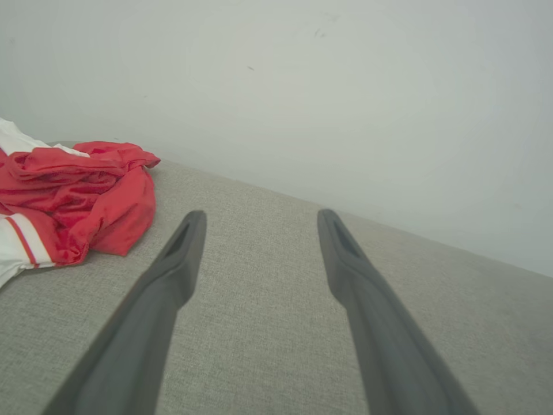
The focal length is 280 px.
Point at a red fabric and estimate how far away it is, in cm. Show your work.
Position in the image: (84, 196)
Endpoints: (51, 258), (57, 148)
Apparent span = √((57 − 51)² + (258 − 148)²) = 110 px
Actual span ≈ 10.1 cm
Depth = focal length × actual span / apparent span = 280 × 10.1 / 110 = 25.7 cm
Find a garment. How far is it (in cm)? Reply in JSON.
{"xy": [56, 202], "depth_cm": 25.6}
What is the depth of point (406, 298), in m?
0.324
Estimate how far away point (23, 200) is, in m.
0.252
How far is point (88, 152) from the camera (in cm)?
36.7
